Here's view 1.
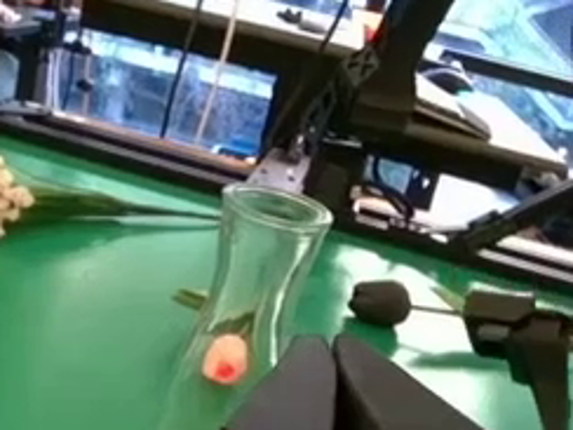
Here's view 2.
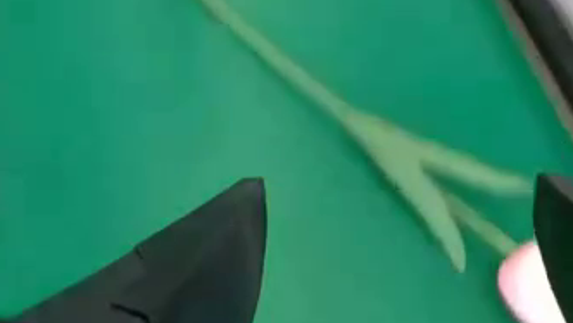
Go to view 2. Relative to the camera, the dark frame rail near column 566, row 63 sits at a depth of 31.6 cm.
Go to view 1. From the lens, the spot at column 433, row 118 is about 113.6 cm away.
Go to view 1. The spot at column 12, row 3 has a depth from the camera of 246.3 cm.
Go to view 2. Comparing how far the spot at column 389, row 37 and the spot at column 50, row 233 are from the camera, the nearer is the spot at column 50, row 233.
